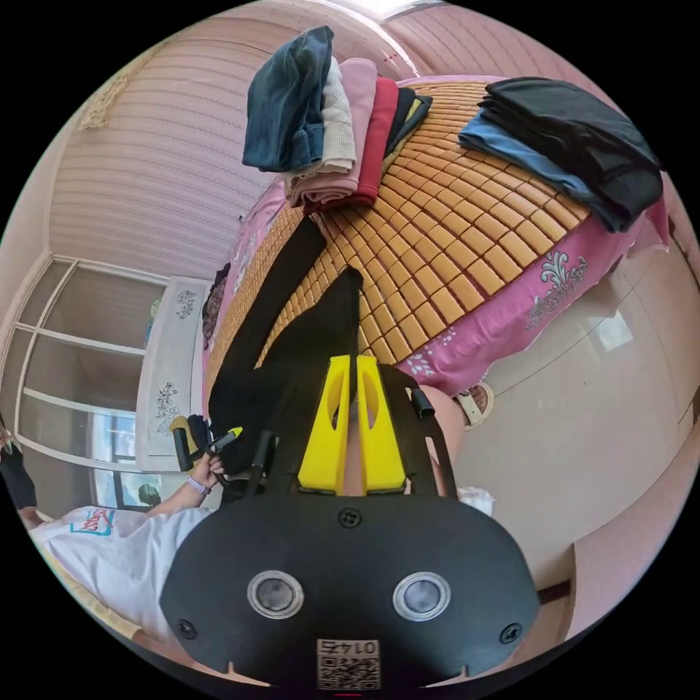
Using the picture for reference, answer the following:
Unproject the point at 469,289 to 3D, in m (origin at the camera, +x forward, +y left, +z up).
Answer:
(0.163, -0.108, 0.063)

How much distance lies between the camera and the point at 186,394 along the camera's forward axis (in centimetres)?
115.7

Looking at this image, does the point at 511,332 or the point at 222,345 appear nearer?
the point at 511,332

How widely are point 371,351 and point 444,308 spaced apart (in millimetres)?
97

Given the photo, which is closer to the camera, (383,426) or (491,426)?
(383,426)

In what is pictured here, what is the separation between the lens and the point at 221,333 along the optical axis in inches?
37.49

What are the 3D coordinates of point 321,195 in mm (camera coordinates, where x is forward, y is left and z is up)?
(253, 46, 246)

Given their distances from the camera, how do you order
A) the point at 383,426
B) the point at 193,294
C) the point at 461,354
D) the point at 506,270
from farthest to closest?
1. the point at 193,294
2. the point at 461,354
3. the point at 506,270
4. the point at 383,426

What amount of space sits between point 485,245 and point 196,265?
2239 mm

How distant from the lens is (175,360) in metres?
1.198

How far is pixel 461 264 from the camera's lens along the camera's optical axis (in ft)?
0.555

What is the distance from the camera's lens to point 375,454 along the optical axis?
0.215ft

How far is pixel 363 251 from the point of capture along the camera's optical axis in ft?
0.896

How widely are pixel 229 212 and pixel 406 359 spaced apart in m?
1.896

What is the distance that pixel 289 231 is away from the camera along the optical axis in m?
0.511

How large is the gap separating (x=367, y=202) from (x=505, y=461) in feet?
2.225

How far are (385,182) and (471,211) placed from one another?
17.7cm

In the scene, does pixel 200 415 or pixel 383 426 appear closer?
pixel 383 426

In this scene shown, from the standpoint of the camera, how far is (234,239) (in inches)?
57.51

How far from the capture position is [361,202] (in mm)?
261

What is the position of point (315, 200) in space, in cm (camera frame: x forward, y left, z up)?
(26.7, 5.8, 25.1)

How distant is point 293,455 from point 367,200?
334 mm

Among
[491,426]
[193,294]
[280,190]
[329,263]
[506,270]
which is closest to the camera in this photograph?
[506,270]
